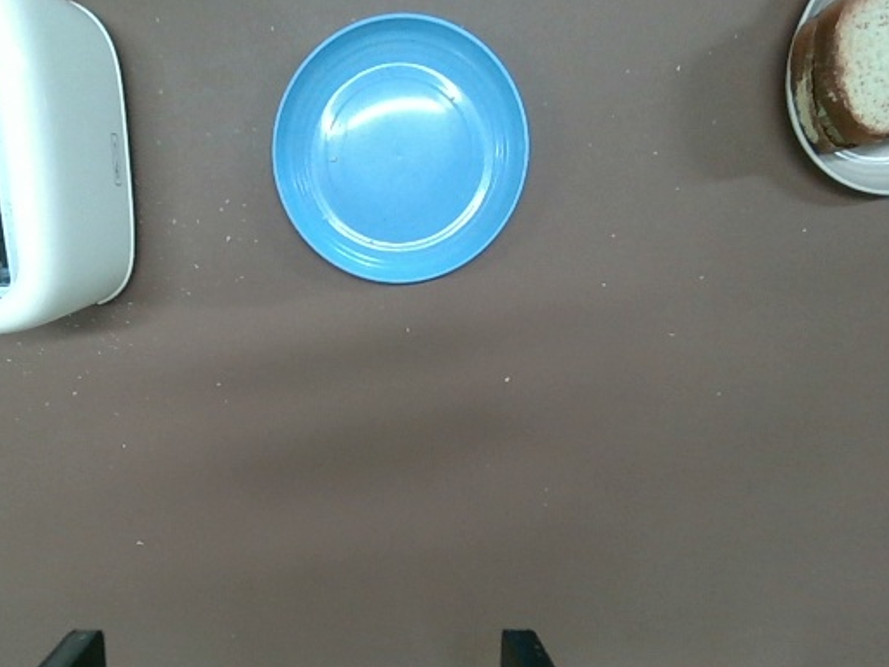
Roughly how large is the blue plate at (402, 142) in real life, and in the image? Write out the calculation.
Real size: about 19.6 cm
Opposite edges: (341, 267), (460, 29)
Apparent size = sqrt((460 - 341)^2 + (267 - 29)^2) = 266 px
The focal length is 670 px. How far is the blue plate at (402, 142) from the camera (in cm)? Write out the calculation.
Distance = focal length * real size / apparent size = 670 * 19.6 / 266 = 49.4 cm
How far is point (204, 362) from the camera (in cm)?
59.3
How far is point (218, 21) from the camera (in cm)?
51.3
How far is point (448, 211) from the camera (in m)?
0.545
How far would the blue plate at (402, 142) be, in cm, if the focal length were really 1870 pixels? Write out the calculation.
Distance = focal length * real size / apparent size = 1870 * 19.6 / 266 = 137.8 cm
